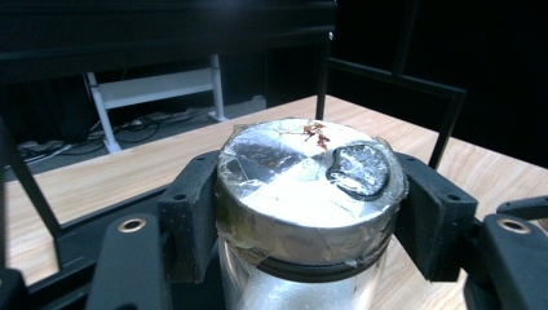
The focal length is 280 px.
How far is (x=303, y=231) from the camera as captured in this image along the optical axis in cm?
6.2

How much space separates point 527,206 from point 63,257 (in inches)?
16.39

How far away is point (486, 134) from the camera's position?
38.51 inches

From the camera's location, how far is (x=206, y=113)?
225.5 cm

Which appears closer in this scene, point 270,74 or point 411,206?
point 411,206

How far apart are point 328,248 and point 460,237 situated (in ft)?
0.112

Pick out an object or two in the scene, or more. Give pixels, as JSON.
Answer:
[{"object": "foil-wrapped lid", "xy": [309, 175]}]

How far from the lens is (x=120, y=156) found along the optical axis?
0.458 meters

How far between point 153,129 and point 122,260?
2086 millimetres

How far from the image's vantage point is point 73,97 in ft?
5.691

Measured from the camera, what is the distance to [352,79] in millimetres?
1222

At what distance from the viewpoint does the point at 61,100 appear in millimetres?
1717

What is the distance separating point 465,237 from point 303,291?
1.64 inches

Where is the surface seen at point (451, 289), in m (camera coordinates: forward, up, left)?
(0.264, -0.127, -0.169)

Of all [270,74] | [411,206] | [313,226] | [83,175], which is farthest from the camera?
[270,74]

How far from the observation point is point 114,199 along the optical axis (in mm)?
361

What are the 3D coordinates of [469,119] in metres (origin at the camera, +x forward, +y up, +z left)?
(1.012, 0.132, -0.713)

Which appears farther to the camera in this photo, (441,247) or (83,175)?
(83,175)
